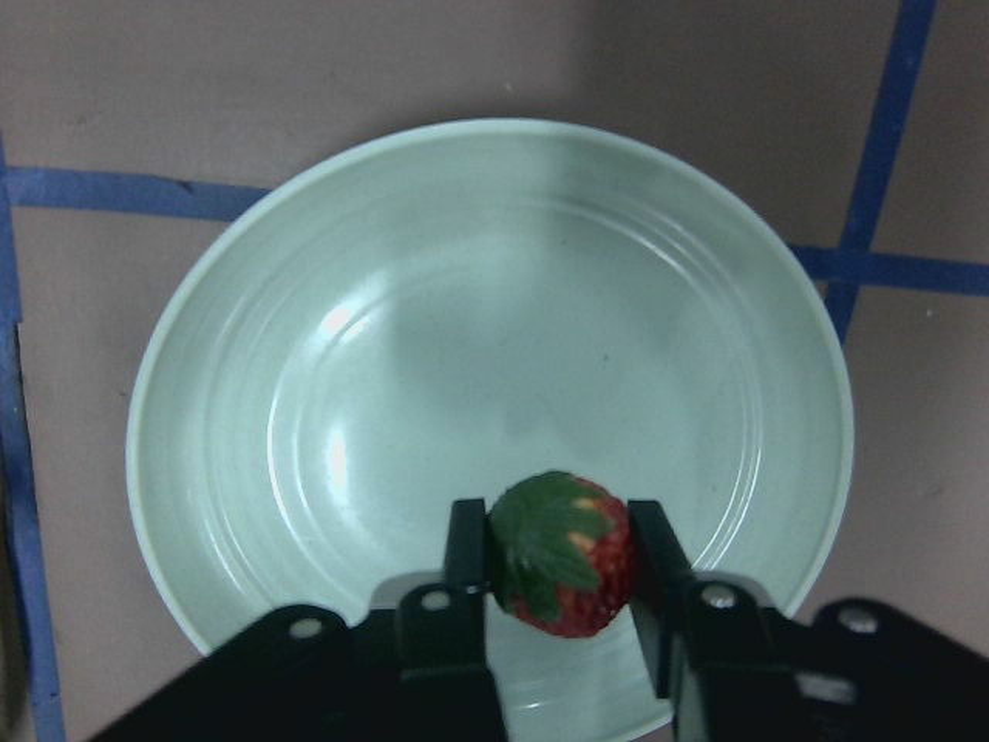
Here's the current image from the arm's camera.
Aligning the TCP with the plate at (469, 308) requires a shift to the left.
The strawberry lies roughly 2.8 centimetres from the fingertips.
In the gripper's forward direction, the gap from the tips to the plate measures 4.7 centimetres.
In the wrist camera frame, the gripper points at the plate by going up.
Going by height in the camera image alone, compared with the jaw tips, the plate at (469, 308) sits higher.
